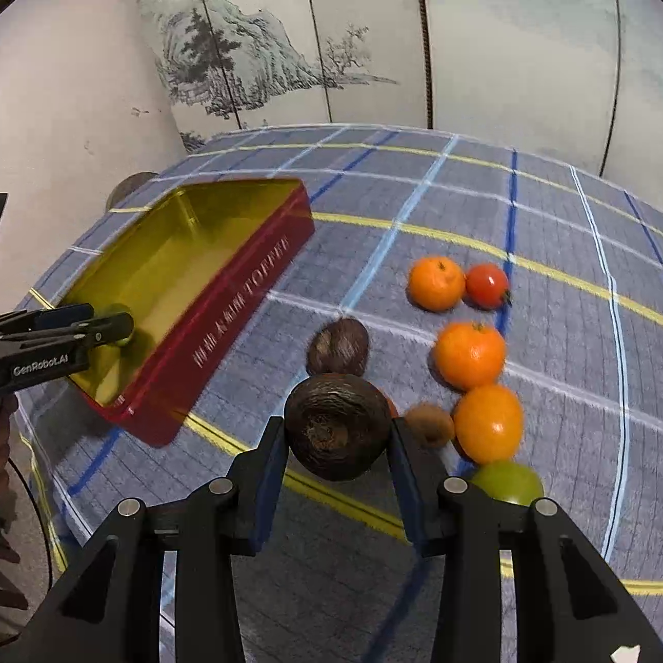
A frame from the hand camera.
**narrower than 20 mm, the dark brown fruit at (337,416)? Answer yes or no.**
no

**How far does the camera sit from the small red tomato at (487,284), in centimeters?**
18.3 cm

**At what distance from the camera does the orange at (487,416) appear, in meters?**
0.128 m

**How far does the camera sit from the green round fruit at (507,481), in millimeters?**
107 mm

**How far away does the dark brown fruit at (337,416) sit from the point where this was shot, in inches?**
4.1 in

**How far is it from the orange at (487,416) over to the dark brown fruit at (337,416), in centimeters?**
7.3 cm

